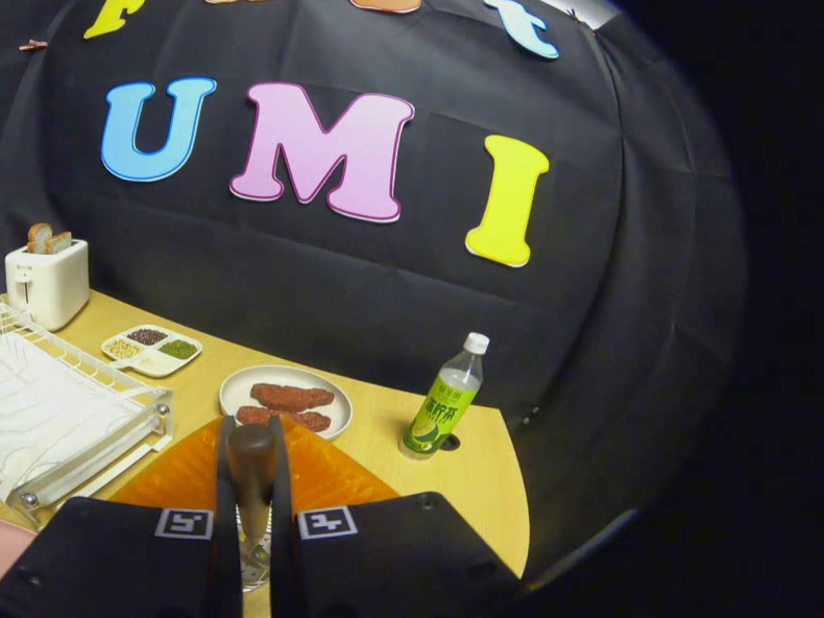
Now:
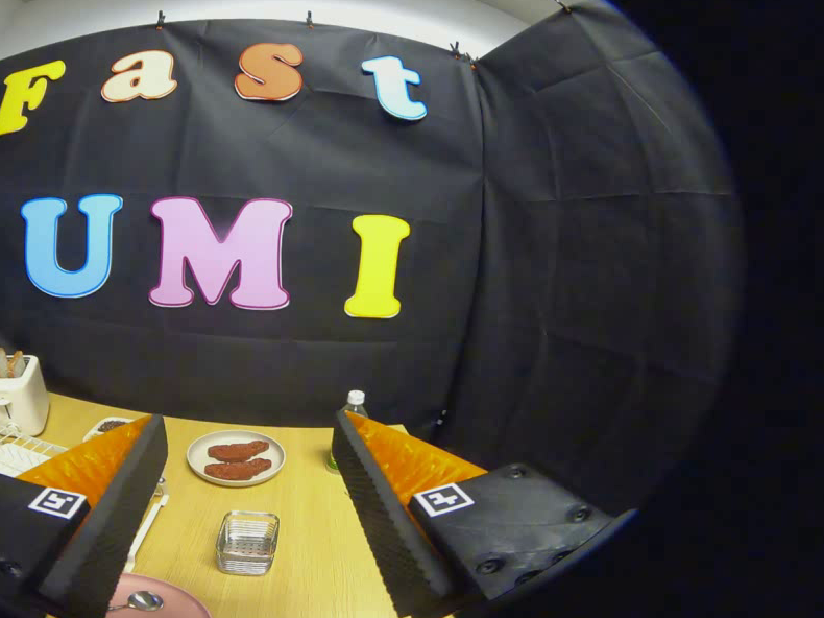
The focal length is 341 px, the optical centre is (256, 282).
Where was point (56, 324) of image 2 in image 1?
[122, 212]
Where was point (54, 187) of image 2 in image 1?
[145, 73]
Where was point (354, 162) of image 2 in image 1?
[486, 77]
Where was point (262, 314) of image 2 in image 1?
[364, 227]
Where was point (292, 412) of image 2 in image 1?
[377, 365]
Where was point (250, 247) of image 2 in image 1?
[360, 143]
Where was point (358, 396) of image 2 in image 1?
[480, 341]
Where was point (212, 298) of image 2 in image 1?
[305, 195]
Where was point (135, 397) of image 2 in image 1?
[191, 310]
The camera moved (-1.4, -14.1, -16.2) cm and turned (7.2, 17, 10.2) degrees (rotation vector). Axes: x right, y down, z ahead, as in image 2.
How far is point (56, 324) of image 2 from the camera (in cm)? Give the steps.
Match in image 1: (122, 212)
Lens distortion: too large to triangulate
Depth ≈ 80.2 cm
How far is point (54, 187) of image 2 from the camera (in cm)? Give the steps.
Match in image 1: (145, 73)
Lens distortion: too large to triangulate
Depth ≈ 76.3 cm
